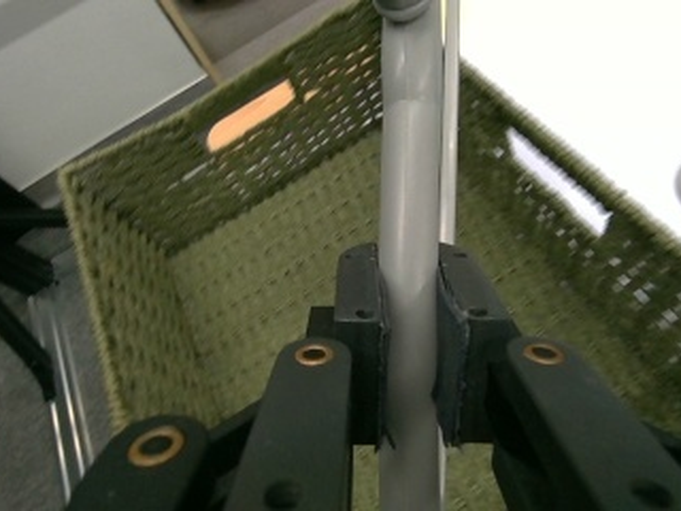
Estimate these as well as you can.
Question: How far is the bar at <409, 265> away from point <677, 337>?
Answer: 7.9 inches

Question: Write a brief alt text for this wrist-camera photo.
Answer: Gripper holding a grey tube over a green woven basket

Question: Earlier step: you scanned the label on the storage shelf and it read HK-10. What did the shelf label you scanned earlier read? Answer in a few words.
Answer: HK-10

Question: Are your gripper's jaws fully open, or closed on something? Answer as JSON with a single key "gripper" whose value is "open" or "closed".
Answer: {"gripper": "closed"}

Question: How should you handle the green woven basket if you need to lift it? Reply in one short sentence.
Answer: Lift it by the cut-out handles in its sides and keep it level.

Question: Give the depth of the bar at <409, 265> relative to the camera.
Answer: 3.7 inches

